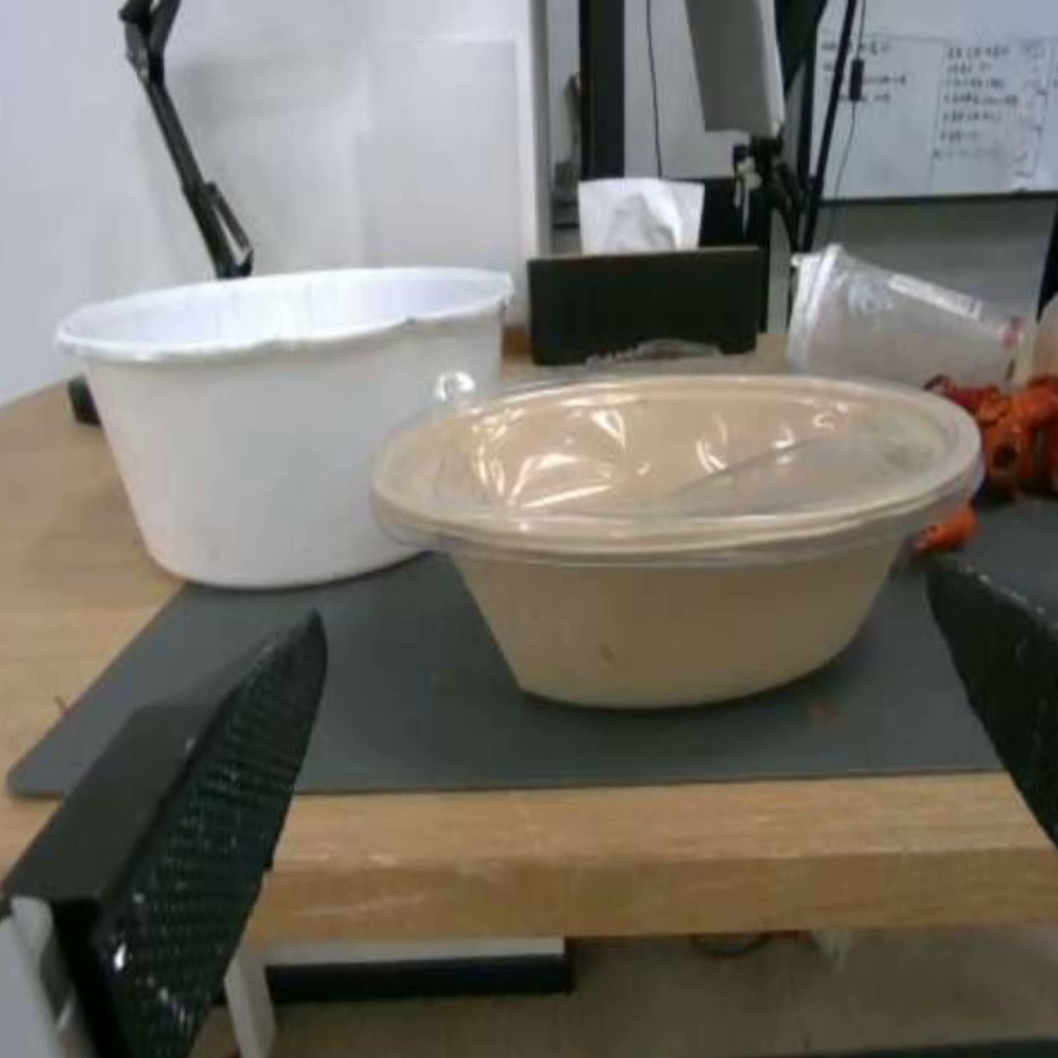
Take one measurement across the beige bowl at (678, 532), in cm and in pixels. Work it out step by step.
Physical size ≈ 12.7 cm
Edge pixels: (675, 374), (683, 706)
Size in pixels = sqrt((683 - 675)^2 + (706 - 374)^2) = 332 px
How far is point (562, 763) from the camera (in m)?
0.229
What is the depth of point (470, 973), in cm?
110.7
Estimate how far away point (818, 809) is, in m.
0.208
